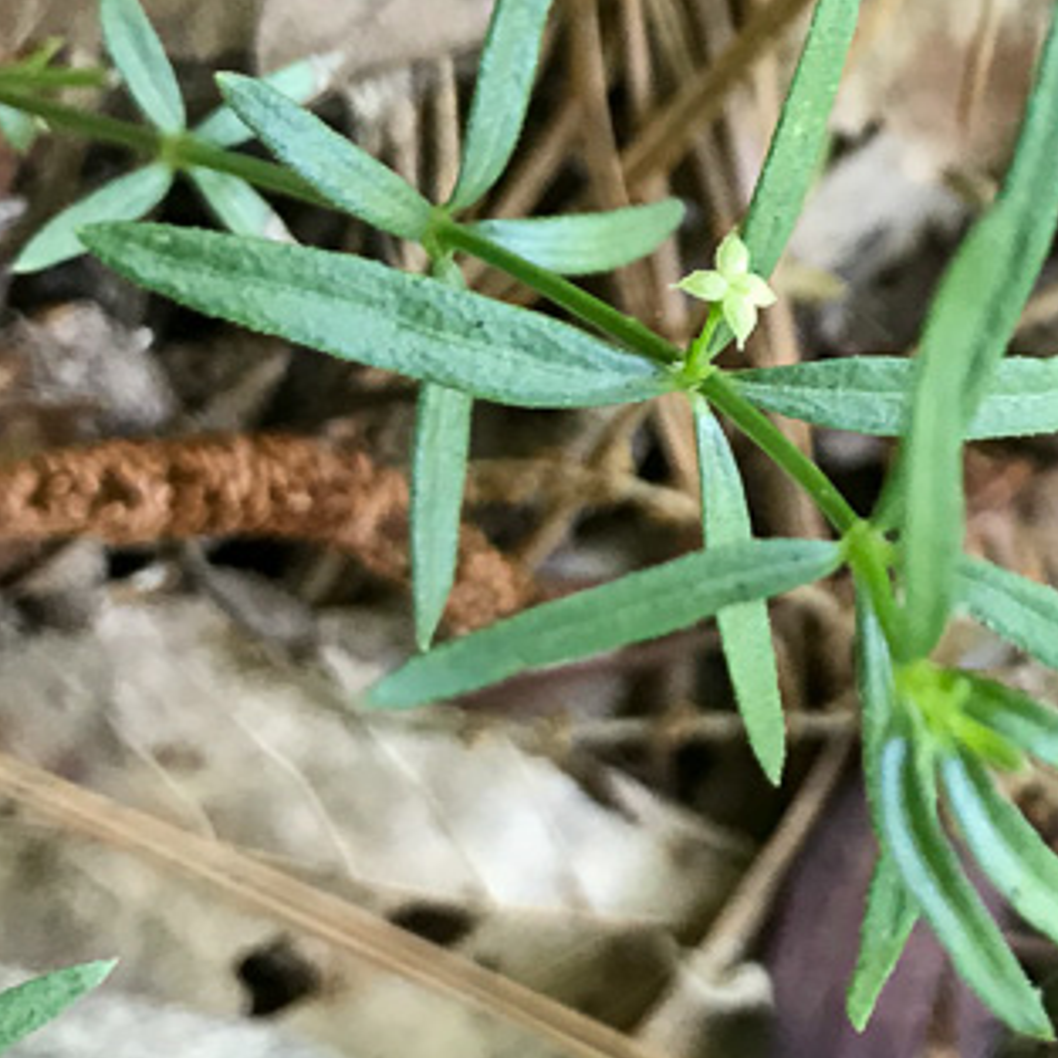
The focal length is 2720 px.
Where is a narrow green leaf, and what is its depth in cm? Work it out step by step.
Location: (376, 319)
Opposite edges: (86, 238), (654, 393)
Span in the image = √((654 - 86)² + (393 - 238)²) = 589 px
True span ≈ 2.0 cm
Distance = focal length × true span / span in the image = 2720 × 2.0 / 589 = 9.2 cm
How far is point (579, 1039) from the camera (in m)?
0.133
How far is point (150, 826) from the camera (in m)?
0.129
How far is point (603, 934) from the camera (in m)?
0.137
